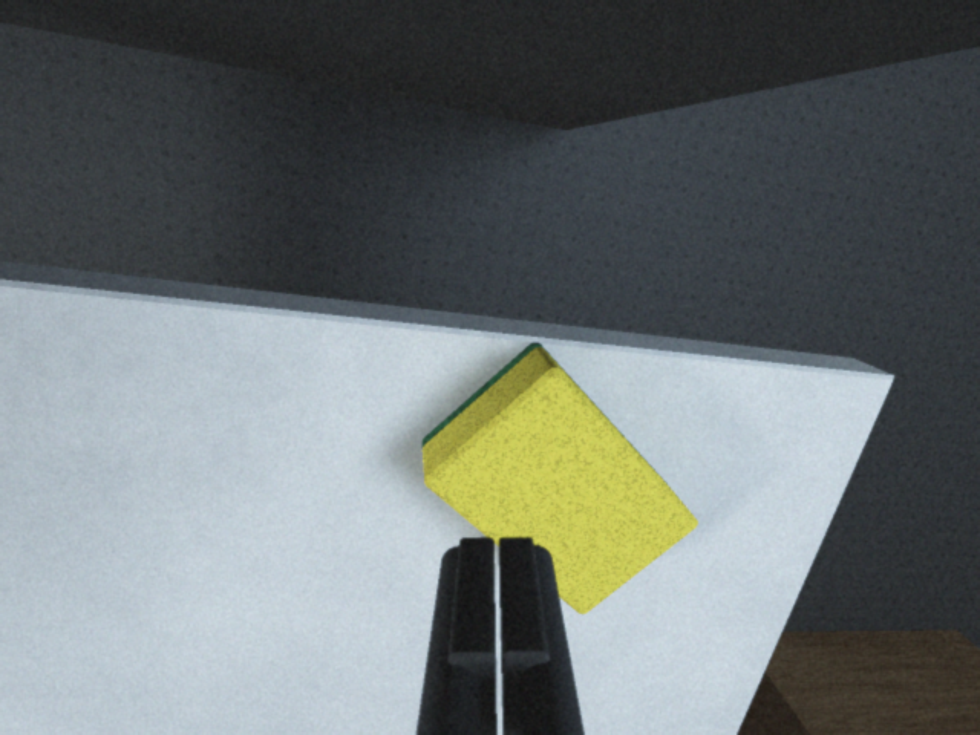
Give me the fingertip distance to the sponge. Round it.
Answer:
0.11m away.
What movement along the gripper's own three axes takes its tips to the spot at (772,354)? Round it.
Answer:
0.14m right, 0.00m up and 0.17m forward in the hand's frame.
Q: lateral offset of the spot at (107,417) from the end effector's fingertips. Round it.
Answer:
Close to 0.15m left.
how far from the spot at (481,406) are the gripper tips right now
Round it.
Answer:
0.11m away.
